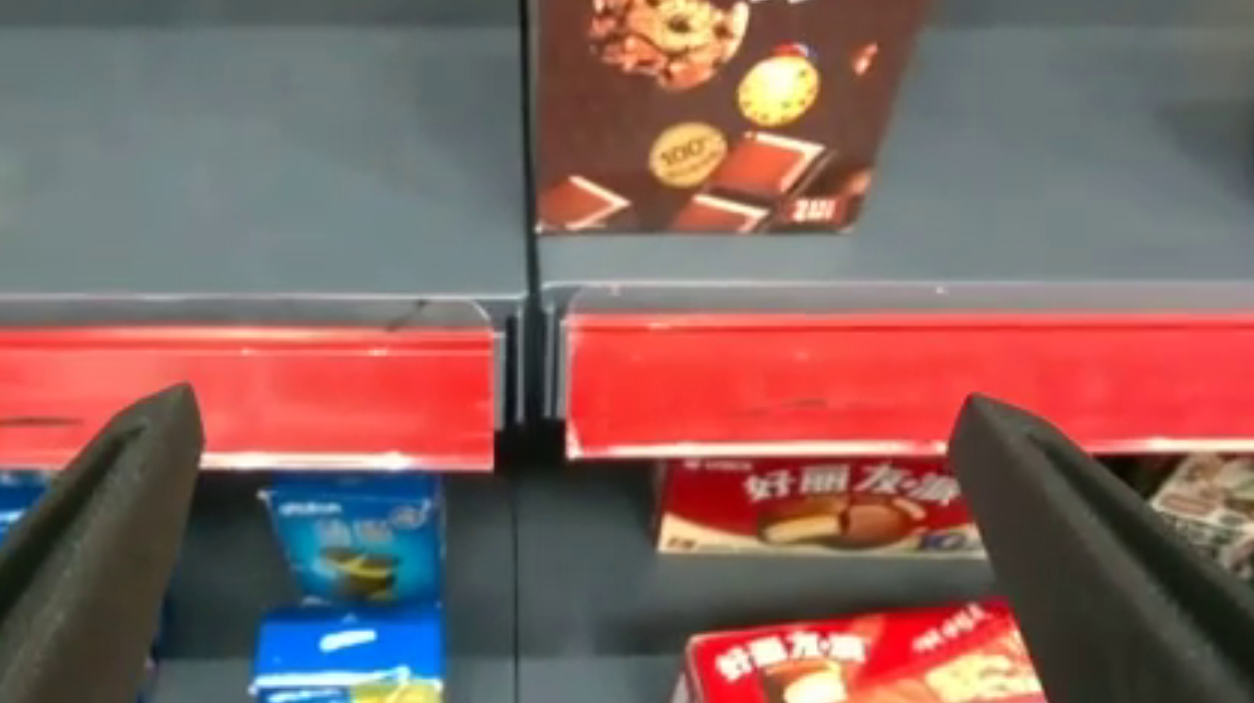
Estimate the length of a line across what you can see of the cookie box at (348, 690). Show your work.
Real span ≈ 10.0 cm
Edges: (252, 693), (441, 688)
Span in pixels = sqrt((441 - 252)^2 + (693 - 688)^2) = 189 px
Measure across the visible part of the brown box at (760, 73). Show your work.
Real span ≈ 9.6 cm
Edges: (537, 73), (902, 73)
Span in pixels = 902 - 537 = 365 px
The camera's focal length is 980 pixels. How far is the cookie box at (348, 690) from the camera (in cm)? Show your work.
Distance from the camera = focal length * real span / span in pixels = 980 * 10.0 / 189 = 51.9 cm
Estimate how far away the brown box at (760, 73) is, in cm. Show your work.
Distance from the camera = focal length * real span / span in pixels = 980 * 9.6 / 365 = 25.8 cm
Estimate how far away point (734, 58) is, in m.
0.25
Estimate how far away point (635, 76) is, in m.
0.26
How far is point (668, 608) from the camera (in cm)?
69.4
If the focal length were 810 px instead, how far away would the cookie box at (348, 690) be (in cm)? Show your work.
Distance from the camera = focal length * real span / span in pixels = 810 * 10.0 / 189 = 42.9 cm
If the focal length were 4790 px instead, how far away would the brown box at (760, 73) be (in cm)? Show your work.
Distance from the camera = focal length * real span / span in pixels = 4790 * 9.6 / 365 = 126.0 cm
